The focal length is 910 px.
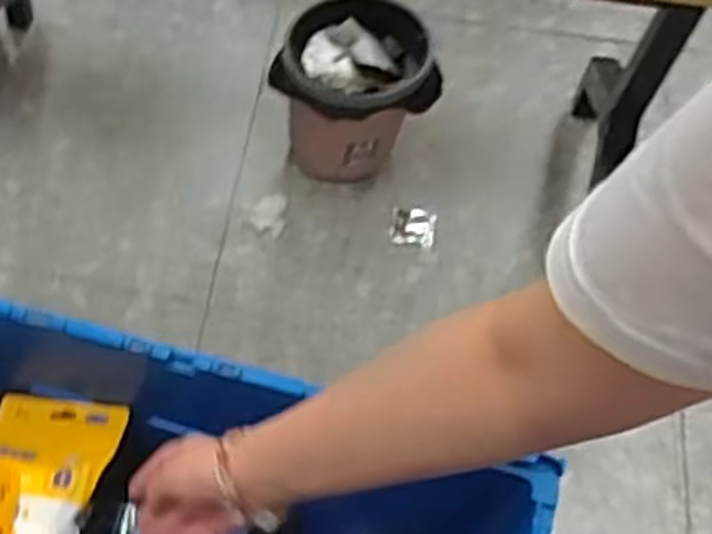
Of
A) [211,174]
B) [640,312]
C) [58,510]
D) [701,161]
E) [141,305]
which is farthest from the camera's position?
[211,174]

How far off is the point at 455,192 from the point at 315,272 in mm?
322

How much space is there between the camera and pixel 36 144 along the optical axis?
5.465ft

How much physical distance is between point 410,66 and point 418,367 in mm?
1148

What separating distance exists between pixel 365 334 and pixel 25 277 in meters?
0.606

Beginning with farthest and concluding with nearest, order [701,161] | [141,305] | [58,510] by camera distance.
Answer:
[141,305] > [58,510] > [701,161]

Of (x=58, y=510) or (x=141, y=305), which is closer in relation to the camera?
(x=58, y=510)

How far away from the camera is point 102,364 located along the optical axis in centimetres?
77.7

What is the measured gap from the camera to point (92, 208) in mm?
1622

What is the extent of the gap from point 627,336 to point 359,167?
1.378 m

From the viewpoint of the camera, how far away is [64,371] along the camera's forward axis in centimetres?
79.4

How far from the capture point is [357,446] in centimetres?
52.7

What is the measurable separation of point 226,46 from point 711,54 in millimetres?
948

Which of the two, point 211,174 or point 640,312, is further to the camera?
point 211,174

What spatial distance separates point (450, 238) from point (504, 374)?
1.287 meters

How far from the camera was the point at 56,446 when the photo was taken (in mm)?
773

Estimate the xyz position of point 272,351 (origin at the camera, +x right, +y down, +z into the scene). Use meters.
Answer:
(-0.147, 0.145, 1.554)

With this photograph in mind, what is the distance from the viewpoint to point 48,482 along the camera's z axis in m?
0.739

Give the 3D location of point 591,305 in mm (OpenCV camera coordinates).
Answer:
(82, 15, 357)

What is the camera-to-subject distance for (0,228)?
1563 mm

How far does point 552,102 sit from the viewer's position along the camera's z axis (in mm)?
1947

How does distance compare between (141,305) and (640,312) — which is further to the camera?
(141,305)

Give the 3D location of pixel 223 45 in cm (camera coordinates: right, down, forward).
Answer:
(-28.3, -46.4, 190.3)
